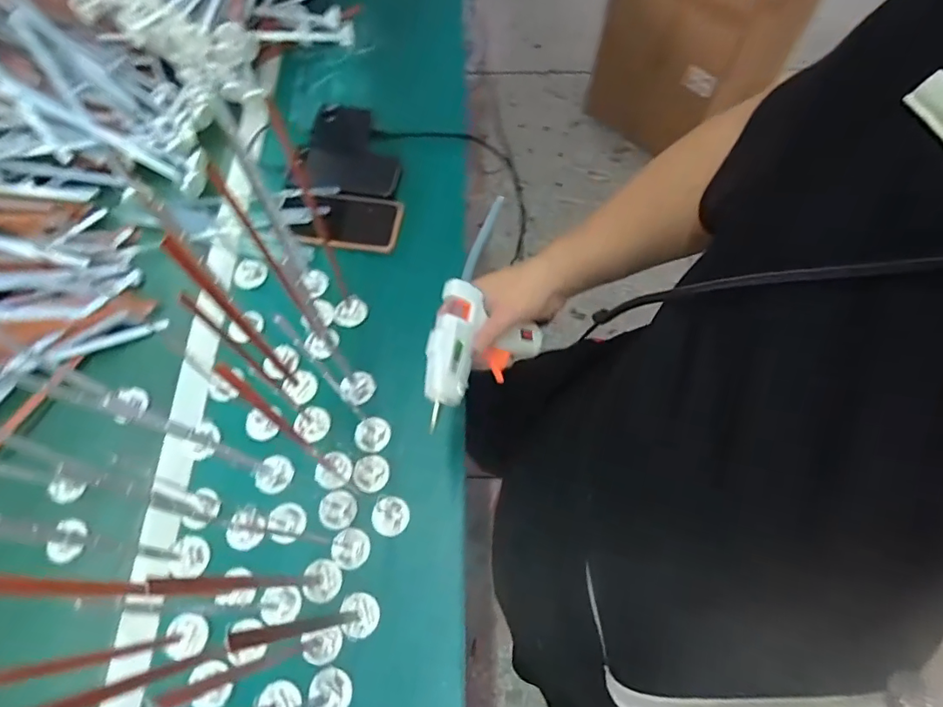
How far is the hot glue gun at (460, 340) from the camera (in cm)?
46.1
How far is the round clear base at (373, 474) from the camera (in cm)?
56.7
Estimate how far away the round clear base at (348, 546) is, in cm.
53.7
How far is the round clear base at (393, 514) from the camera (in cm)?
55.0
